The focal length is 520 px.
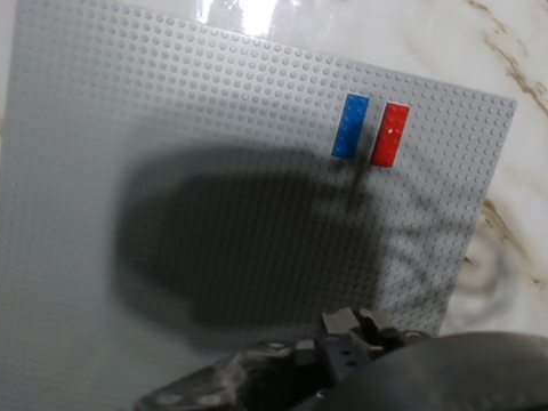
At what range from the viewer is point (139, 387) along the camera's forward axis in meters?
0.449

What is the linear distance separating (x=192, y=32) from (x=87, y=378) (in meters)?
0.300

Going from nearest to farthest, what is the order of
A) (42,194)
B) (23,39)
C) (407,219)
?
1. (23,39)
2. (42,194)
3. (407,219)

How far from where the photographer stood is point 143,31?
1.235 ft

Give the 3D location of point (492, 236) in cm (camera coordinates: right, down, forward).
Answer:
(18.5, 2.7, 44.4)

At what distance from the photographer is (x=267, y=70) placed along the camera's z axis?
391 millimetres

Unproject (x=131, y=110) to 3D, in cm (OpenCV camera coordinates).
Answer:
(-10.7, -7.2, 38.9)

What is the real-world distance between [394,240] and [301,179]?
0.095 meters

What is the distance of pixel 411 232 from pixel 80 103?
0.925 ft

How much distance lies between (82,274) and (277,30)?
24.7cm

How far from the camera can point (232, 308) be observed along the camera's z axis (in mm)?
438

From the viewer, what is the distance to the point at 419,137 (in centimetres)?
41.4

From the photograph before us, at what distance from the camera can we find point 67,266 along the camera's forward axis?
415mm

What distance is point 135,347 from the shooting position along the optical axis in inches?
17.27

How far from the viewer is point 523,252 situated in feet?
1.478

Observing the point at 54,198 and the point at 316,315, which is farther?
the point at 316,315

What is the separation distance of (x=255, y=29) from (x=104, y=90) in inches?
4.76

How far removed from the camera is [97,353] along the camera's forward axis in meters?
0.437

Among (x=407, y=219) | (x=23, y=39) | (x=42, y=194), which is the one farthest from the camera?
(x=407, y=219)

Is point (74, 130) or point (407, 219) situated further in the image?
point (407, 219)

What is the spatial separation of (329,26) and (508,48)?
14.1 cm

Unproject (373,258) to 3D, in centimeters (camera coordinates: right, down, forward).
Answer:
(8.4, 4.5, 43.8)

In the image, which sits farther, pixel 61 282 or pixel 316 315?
pixel 316 315
